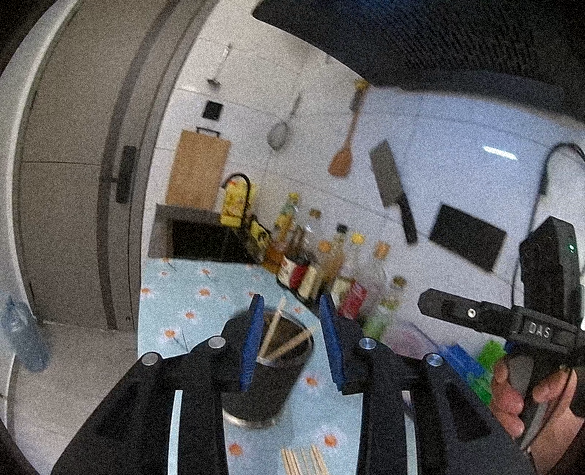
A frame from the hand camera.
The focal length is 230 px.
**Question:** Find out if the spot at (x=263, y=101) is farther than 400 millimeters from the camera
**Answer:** Yes

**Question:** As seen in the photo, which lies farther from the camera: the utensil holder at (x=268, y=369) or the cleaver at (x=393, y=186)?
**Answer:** cleaver

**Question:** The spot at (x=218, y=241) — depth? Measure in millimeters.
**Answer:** 1116

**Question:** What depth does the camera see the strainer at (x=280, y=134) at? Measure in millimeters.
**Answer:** 980

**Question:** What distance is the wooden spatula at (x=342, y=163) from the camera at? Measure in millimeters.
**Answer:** 689

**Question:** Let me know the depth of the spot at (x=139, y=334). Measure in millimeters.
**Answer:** 334

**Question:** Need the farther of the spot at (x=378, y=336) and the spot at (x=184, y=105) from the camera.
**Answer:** spot at (x=184, y=105)

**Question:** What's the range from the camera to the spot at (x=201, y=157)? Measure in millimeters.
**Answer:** 967

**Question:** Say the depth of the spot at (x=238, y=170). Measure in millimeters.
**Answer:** 1108

